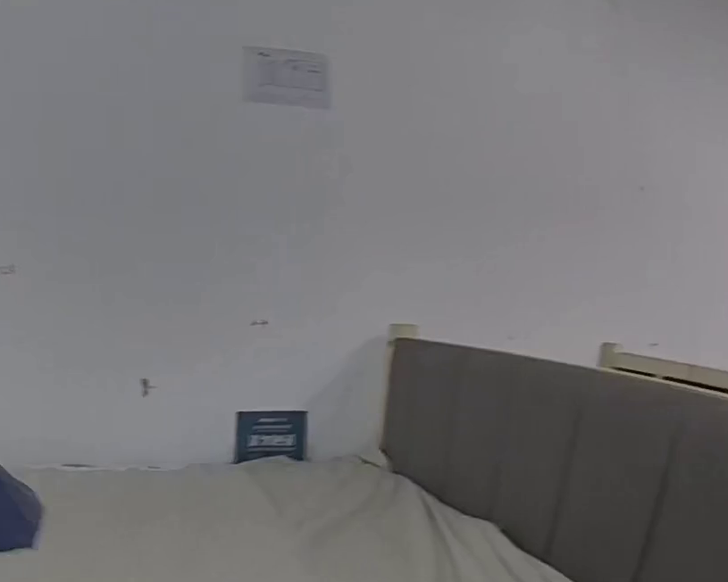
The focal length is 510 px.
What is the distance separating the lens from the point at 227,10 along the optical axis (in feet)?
3.960

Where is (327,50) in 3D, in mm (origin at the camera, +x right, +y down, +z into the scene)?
(-61, -651, 1306)

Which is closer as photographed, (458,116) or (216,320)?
(216,320)

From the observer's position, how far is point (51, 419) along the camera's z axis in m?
0.990

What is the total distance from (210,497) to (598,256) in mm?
1429

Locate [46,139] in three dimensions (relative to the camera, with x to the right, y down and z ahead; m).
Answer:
(-0.710, -0.400, 1.020)

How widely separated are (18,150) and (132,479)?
0.828 meters

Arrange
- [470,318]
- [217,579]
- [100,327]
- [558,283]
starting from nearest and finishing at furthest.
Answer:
[217,579], [100,327], [470,318], [558,283]

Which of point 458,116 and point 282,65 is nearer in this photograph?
point 282,65

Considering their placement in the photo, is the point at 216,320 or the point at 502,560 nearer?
the point at 502,560

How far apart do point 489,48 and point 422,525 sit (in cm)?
139.6

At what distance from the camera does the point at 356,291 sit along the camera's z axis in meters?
1.302

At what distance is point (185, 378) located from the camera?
1.126 metres

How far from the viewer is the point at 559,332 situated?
156.5 cm

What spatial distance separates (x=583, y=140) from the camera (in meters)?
1.644

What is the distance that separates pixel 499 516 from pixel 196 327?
2.568 ft

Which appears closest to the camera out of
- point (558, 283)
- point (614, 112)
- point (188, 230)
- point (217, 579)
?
point (217, 579)

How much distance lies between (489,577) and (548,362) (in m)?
0.308

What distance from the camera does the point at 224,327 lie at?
46.02 inches

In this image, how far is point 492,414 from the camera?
81.2 cm

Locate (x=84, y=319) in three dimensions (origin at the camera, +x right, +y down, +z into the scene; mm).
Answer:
(-632, 46, 1039)

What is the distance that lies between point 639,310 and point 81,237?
1786 millimetres

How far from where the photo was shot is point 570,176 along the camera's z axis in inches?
63.25
